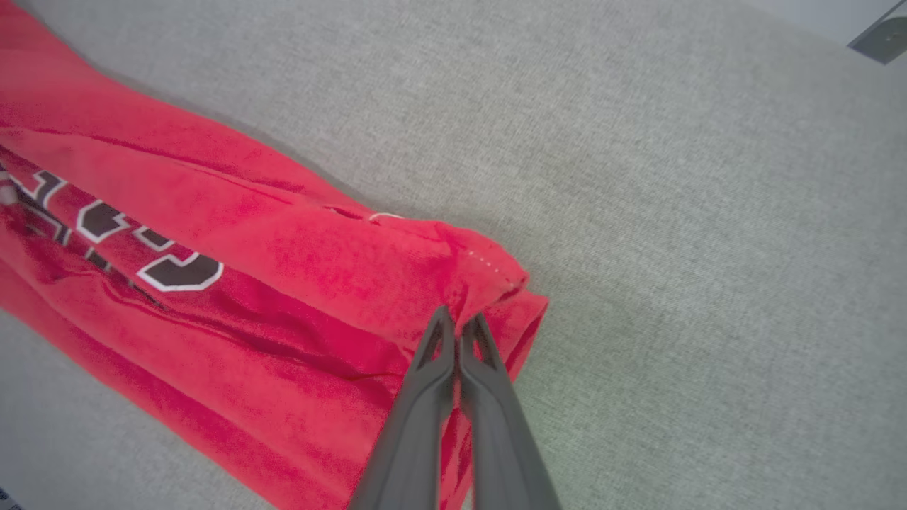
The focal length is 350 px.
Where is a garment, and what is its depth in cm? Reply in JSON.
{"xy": [234, 283], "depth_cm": 15.8}
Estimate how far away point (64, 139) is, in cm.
15.8
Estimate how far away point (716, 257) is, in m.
0.165
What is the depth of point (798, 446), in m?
0.147
